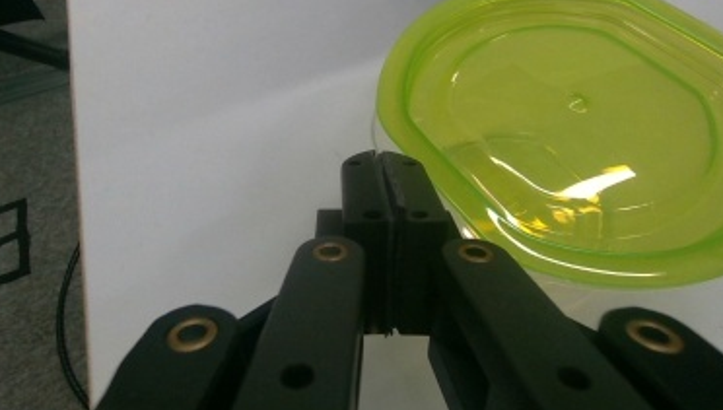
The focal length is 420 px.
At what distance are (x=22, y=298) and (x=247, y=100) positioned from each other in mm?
948

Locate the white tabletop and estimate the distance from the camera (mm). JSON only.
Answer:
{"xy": [220, 92], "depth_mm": 197}

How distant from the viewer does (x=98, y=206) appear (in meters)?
0.17

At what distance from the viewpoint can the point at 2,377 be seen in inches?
30.34

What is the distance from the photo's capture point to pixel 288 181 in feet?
0.56

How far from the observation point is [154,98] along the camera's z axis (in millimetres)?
195

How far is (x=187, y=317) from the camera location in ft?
0.21

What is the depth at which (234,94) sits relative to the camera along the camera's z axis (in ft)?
0.64

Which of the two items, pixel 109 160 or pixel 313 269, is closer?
pixel 313 269

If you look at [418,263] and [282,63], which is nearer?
[418,263]

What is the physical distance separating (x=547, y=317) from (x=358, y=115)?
0.460ft

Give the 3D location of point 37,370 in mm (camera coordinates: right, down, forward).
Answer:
(-606, 310, 772)

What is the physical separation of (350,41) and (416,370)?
158mm

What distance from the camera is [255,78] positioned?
0.659 feet

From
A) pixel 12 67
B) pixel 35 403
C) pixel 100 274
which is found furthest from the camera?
pixel 12 67

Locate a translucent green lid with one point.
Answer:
(572, 125)

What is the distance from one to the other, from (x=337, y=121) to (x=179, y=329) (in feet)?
0.45

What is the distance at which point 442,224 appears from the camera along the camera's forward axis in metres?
0.09

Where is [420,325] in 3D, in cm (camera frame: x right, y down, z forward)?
(1.2, 2.5, 8.9)
